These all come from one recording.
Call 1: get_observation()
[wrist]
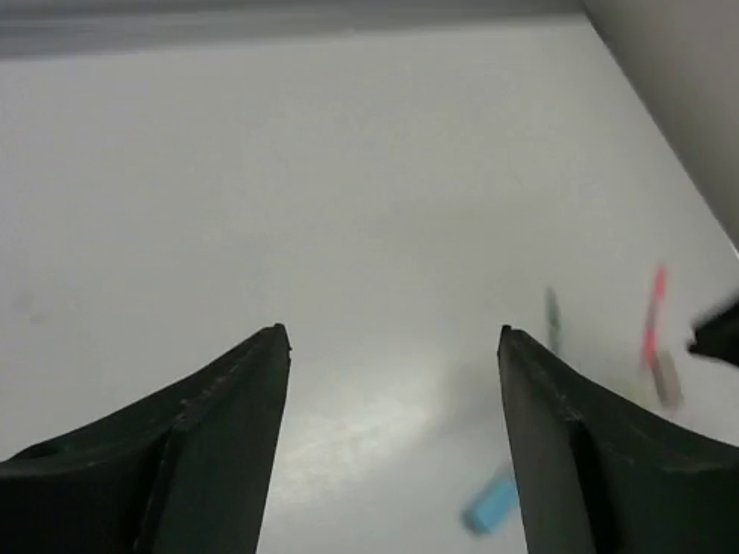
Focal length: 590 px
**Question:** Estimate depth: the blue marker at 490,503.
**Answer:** It's roughly 45.7 cm from the lens.

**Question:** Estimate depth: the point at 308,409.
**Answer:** Depth: 45.8 cm.

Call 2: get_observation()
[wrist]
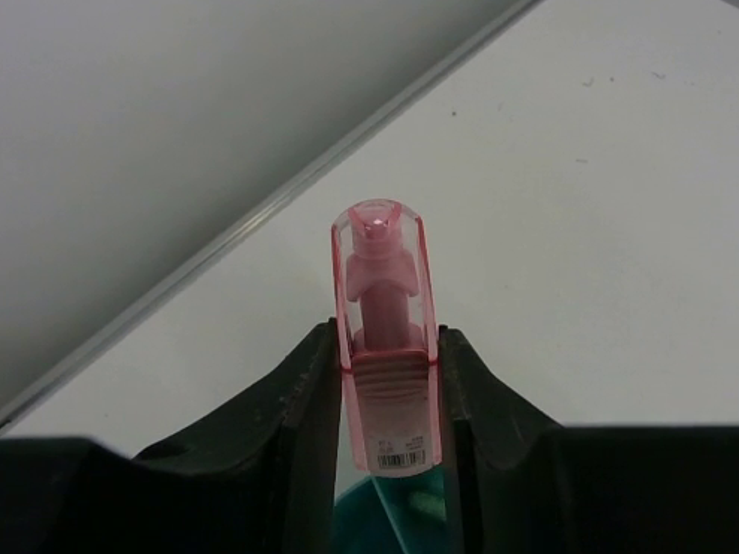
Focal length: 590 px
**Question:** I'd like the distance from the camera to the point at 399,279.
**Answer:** Around 13.7 cm.

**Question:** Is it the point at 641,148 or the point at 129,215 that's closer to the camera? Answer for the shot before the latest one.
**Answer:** Closer: the point at 129,215

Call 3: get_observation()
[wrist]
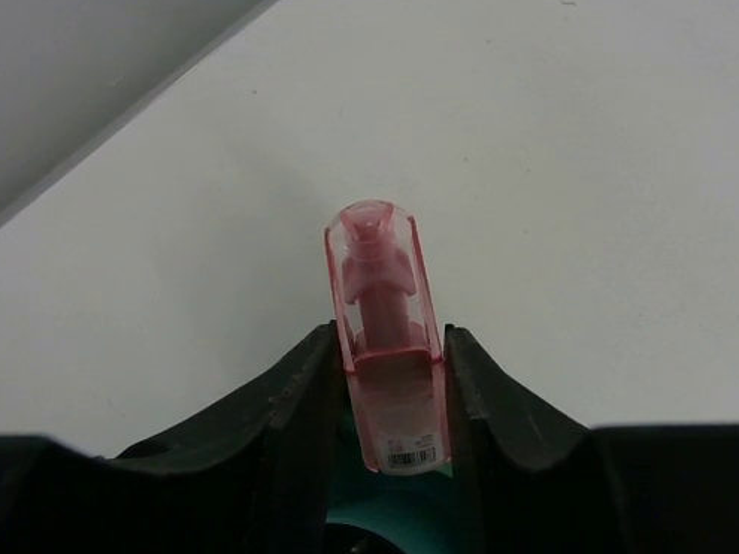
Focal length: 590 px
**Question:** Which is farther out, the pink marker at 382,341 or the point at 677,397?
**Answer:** The farther one is the point at 677,397.

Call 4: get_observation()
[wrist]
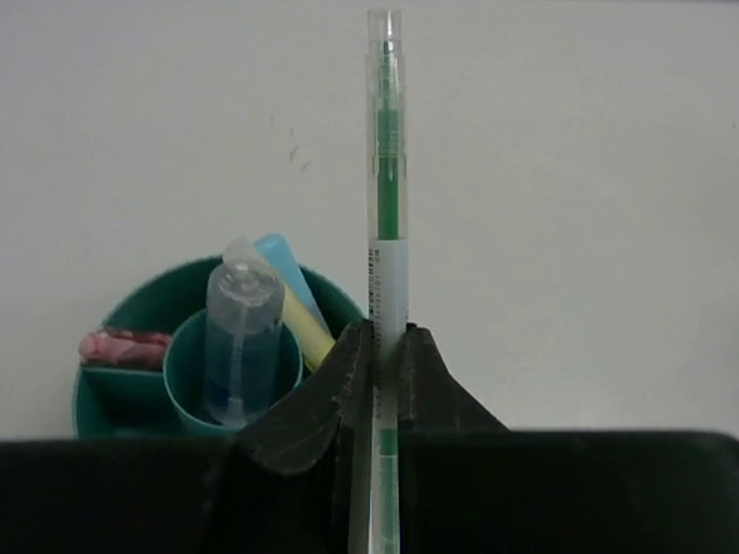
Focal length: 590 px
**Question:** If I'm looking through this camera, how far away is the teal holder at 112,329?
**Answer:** Its depth is about 28.2 cm.

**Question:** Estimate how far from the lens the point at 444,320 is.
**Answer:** Close to 42.6 cm.

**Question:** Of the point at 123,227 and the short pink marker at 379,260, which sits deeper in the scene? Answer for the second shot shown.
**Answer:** It would be the point at 123,227.

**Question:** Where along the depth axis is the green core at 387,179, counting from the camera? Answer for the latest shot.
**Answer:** The camera is 12.8 cm from the green core at 387,179.

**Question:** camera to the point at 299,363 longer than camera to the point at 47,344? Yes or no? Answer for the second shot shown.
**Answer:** no

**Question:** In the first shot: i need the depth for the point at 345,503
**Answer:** I'd estimate 43.9 cm.

